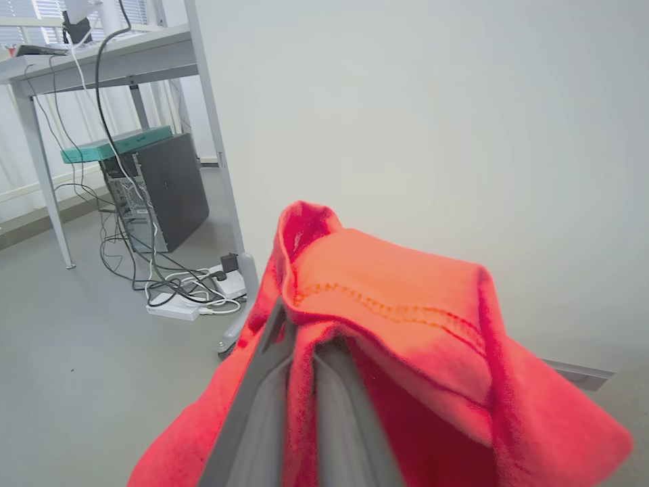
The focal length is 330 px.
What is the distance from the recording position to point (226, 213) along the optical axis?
6.536ft

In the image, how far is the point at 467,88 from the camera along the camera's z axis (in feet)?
1.84

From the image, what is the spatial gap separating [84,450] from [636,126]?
115.2 centimetres

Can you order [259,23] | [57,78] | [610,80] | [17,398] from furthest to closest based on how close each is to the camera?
[57,78]
[17,398]
[259,23]
[610,80]

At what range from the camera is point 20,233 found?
6.071 feet

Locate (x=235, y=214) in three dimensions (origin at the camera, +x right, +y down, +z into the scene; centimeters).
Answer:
(-22.8, -7.5, 84.3)

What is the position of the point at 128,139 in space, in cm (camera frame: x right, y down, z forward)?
(-80.7, -43.0, 133.7)

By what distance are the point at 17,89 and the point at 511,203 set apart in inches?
63.08

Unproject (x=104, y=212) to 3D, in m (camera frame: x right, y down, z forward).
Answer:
(-1.493, -0.212, 2.152)

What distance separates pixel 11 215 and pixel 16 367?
5.489 feet

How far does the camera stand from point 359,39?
22.97 inches

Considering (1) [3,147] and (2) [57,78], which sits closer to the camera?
(2) [57,78]

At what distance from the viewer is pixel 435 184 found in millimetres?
645

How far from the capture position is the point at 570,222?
593 millimetres

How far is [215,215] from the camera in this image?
6.509ft

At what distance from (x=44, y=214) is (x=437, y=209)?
2421 millimetres

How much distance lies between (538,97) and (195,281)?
110.7cm

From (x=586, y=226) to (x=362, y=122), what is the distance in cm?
42.4

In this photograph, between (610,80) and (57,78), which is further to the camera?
(57,78)

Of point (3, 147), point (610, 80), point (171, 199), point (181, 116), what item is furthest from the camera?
point (181, 116)

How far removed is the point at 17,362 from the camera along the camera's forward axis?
2.890 feet

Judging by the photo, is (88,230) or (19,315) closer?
(19,315)

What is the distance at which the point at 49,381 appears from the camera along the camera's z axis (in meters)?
0.81
